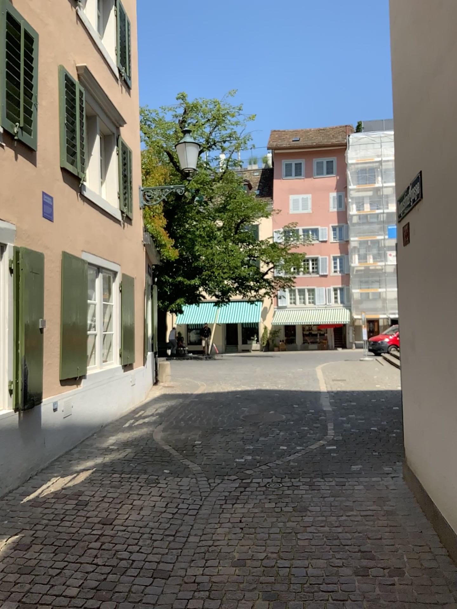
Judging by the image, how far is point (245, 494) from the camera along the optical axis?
4402 millimetres

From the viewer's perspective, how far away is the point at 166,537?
12.0 ft

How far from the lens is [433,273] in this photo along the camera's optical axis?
12.1 feet

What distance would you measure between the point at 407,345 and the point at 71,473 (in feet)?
10.9

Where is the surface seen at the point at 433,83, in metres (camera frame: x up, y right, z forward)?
(1.41, 1.31, 3.29)

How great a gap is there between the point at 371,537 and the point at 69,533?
2148 millimetres

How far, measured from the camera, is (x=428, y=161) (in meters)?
3.49

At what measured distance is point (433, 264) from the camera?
3.69 m

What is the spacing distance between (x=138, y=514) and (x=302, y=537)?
1332 millimetres

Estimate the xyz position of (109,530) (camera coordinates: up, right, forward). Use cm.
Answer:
(-168, -88, 376)

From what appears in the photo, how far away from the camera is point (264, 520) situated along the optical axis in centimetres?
386

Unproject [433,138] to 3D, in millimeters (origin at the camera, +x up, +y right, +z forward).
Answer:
(1091, 1348, 3379)

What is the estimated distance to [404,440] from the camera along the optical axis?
13.6ft

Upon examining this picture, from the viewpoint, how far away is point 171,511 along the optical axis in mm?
4098

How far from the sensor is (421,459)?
12.5ft
